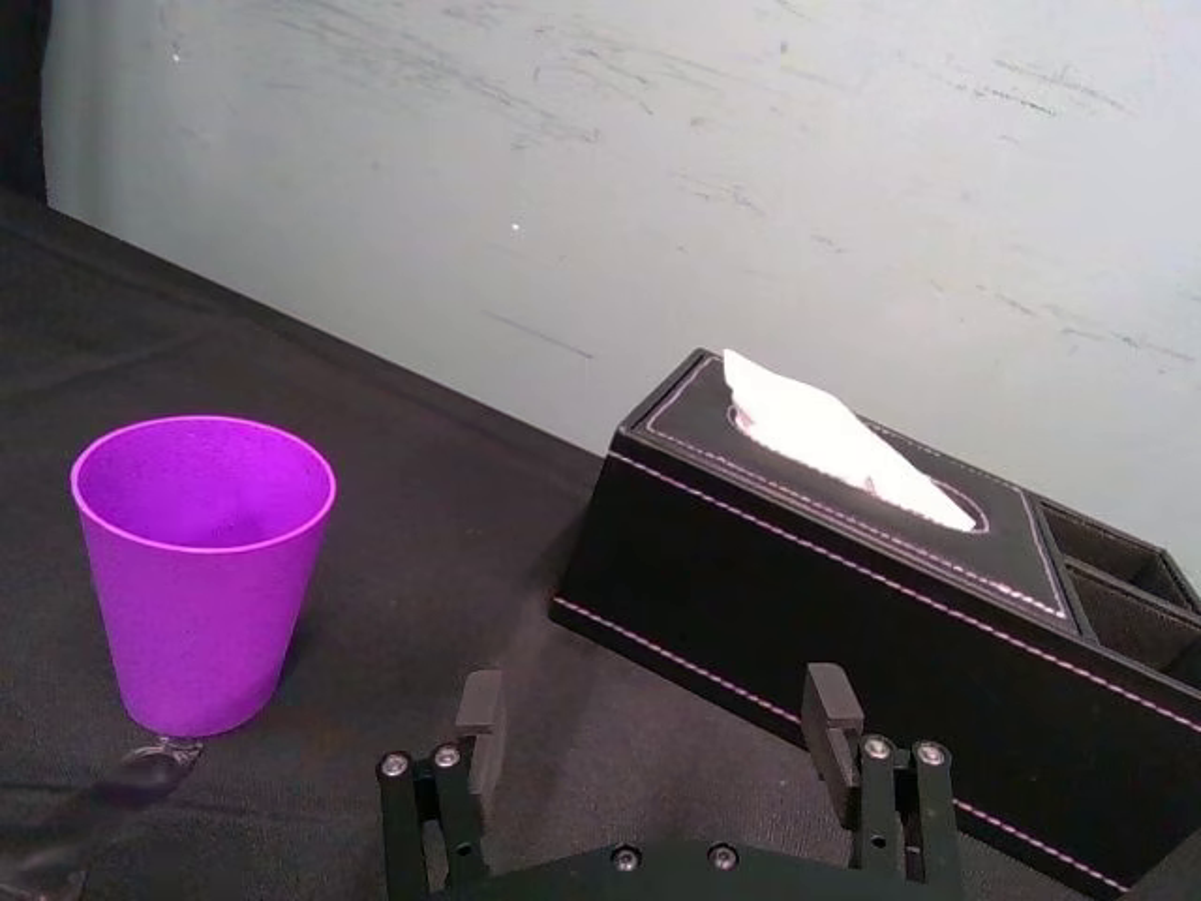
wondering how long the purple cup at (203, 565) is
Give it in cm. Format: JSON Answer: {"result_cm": 9.3}
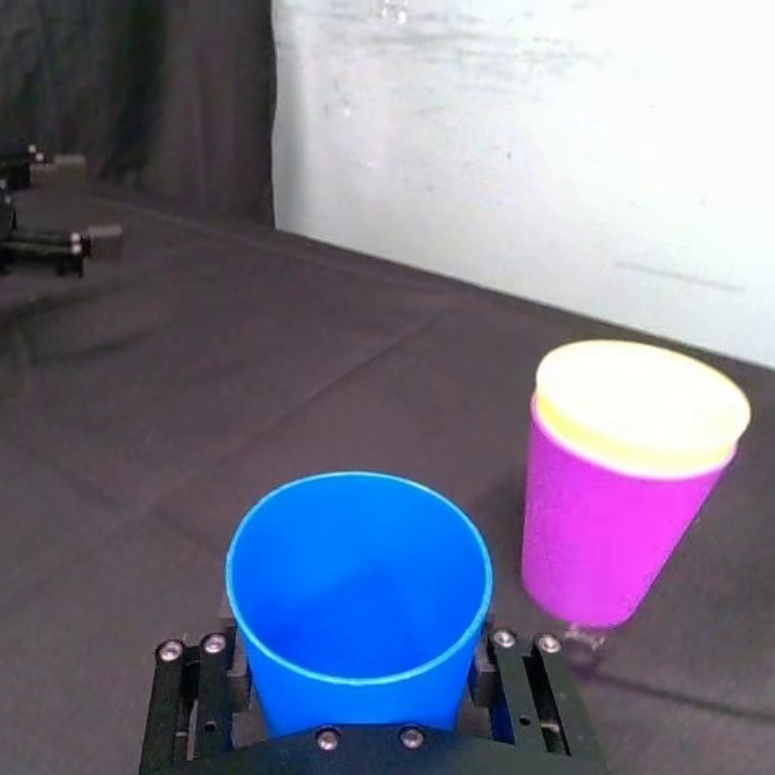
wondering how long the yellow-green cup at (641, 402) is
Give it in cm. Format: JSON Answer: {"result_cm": 10.4}
